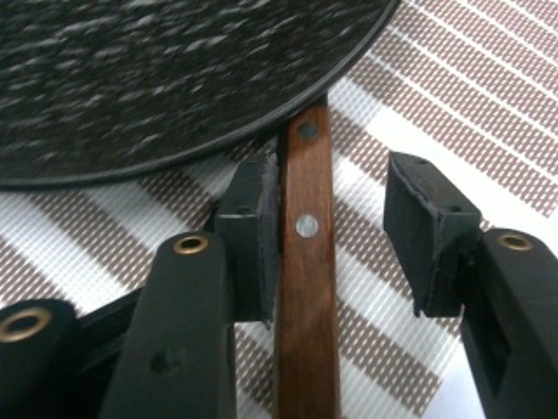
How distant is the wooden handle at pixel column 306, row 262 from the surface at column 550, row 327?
4.8 cm
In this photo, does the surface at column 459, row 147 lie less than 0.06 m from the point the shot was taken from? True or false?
false
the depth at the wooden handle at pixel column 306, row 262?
8.5 cm
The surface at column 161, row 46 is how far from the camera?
11.2 cm
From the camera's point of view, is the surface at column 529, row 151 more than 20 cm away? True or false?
false
